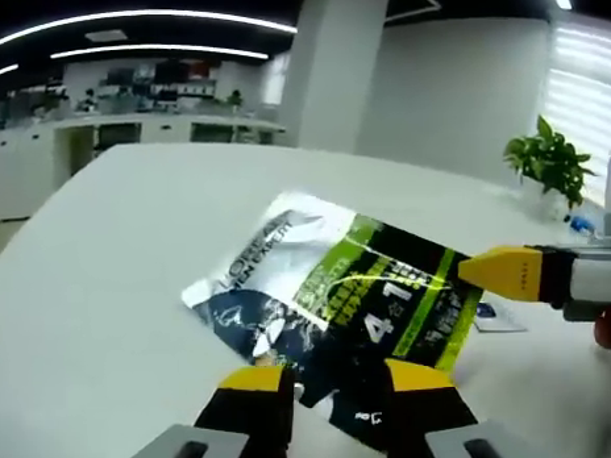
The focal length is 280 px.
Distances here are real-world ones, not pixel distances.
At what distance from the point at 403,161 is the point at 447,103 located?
0.91 m

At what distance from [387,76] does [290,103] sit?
5.128ft

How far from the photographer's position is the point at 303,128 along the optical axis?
259.0 centimetres

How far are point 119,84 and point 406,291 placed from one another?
17.840ft

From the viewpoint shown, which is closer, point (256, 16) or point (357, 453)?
point (357, 453)

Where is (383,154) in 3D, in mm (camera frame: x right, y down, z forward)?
(1015, -983, 3477)

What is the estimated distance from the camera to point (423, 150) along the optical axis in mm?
2918

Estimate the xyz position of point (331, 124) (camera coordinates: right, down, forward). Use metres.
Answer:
(0.244, -1.057, 2.676)

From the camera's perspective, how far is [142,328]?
14.3 centimetres

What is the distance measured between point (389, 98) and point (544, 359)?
3.77 meters

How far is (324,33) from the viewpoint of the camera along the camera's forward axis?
2.23 metres

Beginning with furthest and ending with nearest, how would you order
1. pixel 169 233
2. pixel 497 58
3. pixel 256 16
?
pixel 256 16, pixel 497 58, pixel 169 233

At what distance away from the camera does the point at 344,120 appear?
2.71m

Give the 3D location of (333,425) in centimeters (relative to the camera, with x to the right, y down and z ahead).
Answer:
(1.1, 9.4, 10.9)

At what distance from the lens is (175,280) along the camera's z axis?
0.19 metres

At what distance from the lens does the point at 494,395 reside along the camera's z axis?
0.12 meters

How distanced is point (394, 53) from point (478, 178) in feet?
6.98

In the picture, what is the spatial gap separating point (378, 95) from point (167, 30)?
12.999ft

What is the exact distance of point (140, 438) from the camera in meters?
0.08

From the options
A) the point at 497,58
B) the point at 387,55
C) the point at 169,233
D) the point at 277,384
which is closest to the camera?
the point at 277,384

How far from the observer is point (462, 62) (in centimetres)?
228.5
